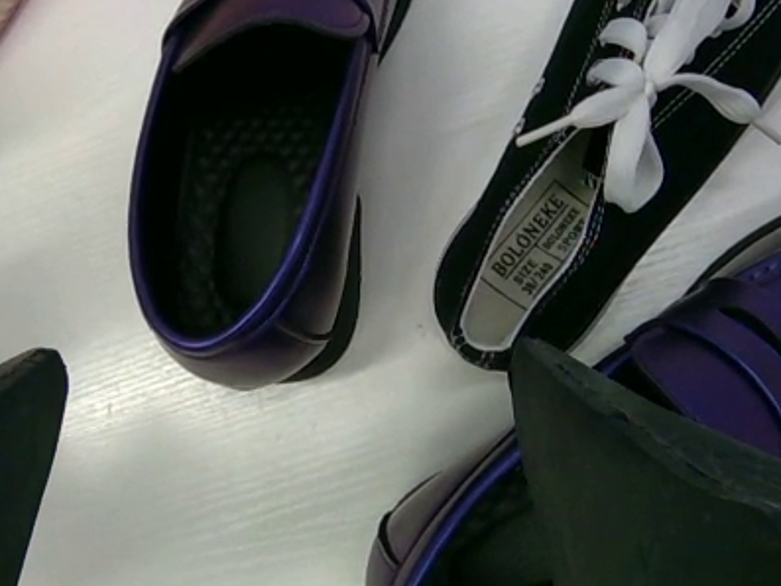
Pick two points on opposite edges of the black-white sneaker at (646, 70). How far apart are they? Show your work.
Real span ≈ 8.5 cm
Edges: (563, 28), (775, 135)
Span in the image = √((775 - 563)² + (135 - 28)²) = 237 px
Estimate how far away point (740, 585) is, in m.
0.070
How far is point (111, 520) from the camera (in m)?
0.358
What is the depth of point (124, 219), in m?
0.372
